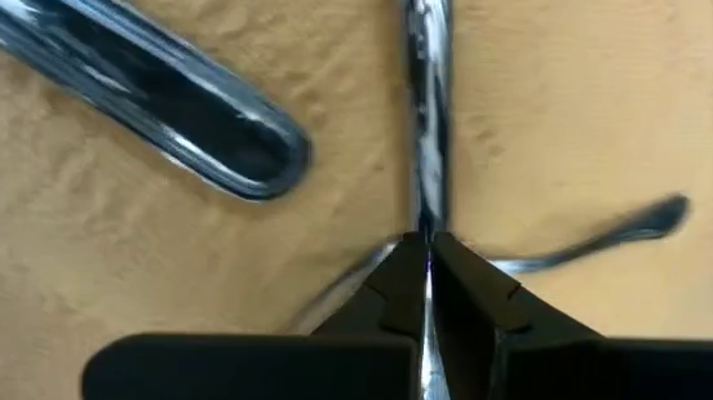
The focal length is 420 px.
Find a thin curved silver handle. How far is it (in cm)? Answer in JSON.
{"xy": [31, 4], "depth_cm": 6.2}
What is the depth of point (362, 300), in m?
0.07
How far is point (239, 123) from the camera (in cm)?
8.1
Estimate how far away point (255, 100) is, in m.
0.08
